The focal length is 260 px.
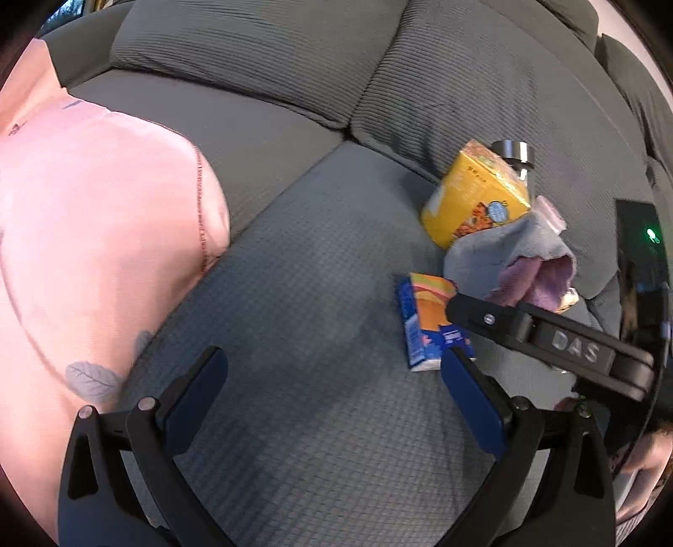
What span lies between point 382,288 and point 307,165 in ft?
0.59

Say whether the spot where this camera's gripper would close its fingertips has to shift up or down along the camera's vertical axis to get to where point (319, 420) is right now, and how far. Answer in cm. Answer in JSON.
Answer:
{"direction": "down", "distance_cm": 5.4}

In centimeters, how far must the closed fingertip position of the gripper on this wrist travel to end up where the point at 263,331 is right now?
5.9

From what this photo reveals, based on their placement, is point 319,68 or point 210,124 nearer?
point 210,124

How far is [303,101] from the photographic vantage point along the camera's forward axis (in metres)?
0.32

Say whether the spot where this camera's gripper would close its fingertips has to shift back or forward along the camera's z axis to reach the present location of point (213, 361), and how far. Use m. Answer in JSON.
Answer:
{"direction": "back", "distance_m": 0.039}

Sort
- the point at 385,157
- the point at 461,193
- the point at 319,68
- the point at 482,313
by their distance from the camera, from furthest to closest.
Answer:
the point at 385,157, the point at 319,68, the point at 461,193, the point at 482,313

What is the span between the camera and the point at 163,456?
4.2 cm

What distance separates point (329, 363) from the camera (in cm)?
16.5

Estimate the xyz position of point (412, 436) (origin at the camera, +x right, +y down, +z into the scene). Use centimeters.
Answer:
(5.2, 11.0, 14.8)

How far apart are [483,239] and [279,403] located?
0.24m

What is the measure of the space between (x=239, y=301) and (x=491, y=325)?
16.0 cm

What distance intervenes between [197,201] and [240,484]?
20.2 centimetres

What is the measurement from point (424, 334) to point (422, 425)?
67 millimetres

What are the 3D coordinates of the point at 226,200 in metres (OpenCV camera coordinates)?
(-0.100, -0.068, 0.214)

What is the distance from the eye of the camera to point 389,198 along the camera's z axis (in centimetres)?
30.1

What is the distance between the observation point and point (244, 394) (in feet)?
0.45

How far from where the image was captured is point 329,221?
0.24 meters

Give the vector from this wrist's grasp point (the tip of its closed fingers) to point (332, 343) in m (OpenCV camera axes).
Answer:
(-0.002, 0.012, 0.043)

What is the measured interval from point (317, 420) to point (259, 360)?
52 millimetres

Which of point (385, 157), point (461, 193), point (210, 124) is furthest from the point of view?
point (385, 157)

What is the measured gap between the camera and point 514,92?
0.772ft

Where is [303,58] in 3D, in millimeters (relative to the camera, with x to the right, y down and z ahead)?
(-47, -309, 270)

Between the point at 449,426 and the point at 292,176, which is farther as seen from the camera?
the point at 292,176

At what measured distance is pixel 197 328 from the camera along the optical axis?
15.3 cm

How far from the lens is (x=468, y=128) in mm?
293

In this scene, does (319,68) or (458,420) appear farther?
(319,68)
